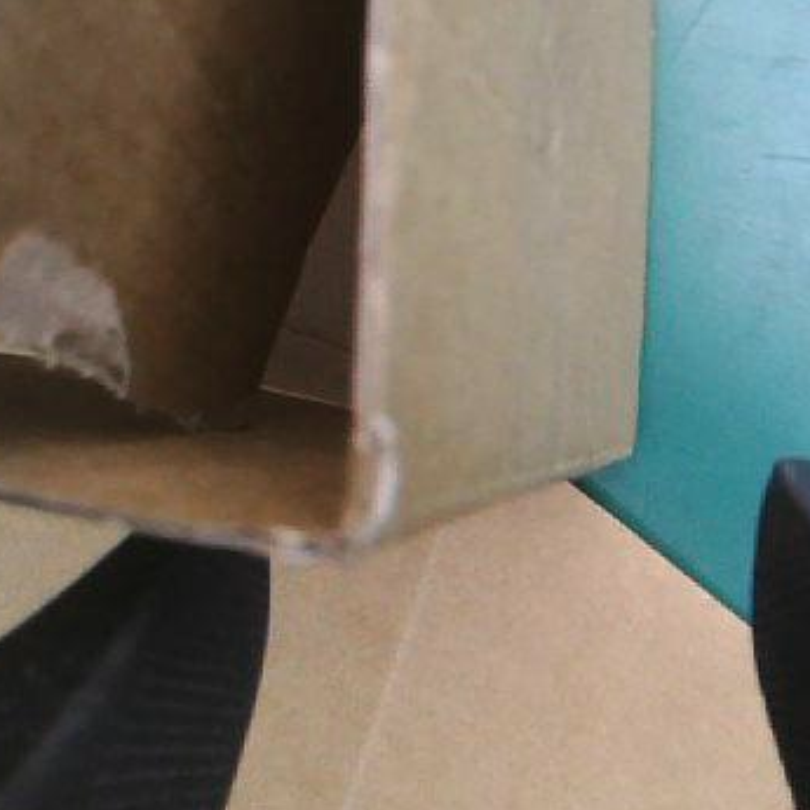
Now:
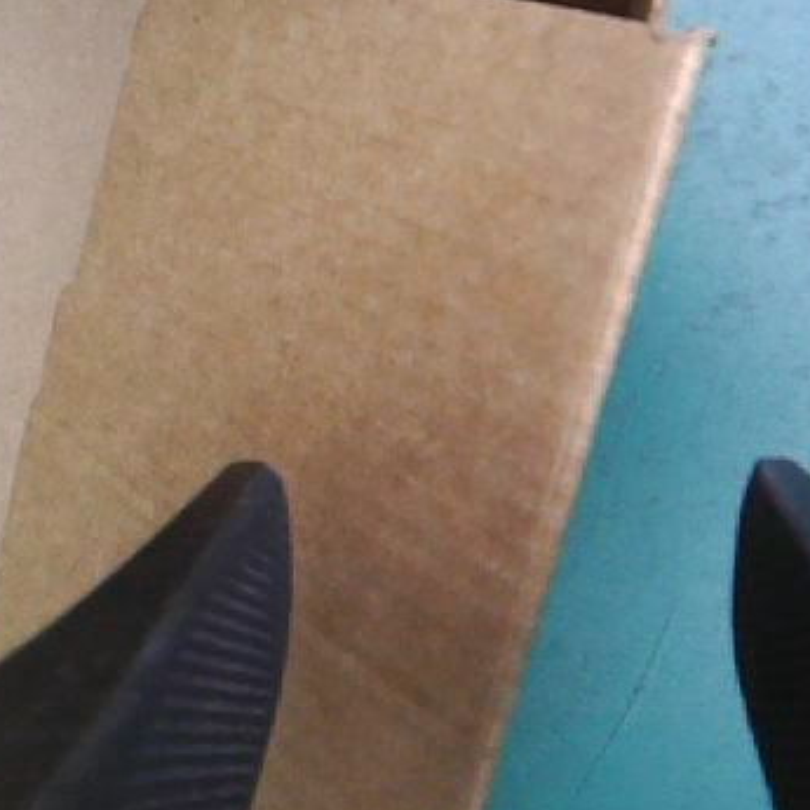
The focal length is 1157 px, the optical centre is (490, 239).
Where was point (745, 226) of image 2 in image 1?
out of view
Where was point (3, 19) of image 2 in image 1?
out of view
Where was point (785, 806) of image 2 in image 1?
on the gripper
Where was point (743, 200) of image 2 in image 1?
out of view
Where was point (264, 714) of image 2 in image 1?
on the gripper
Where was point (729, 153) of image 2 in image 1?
out of view
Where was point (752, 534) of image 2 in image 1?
on the gripper
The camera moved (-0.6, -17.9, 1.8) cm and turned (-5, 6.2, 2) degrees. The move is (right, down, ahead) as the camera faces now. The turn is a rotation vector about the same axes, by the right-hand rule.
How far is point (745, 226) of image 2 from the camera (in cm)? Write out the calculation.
Match in image 1: out of view, so can't triangulate
Estimated depth ≈ 23.5 cm
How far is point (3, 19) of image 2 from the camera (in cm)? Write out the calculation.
Match in image 1: out of view, so can't triangulate
Estimated depth ≈ 24.6 cm
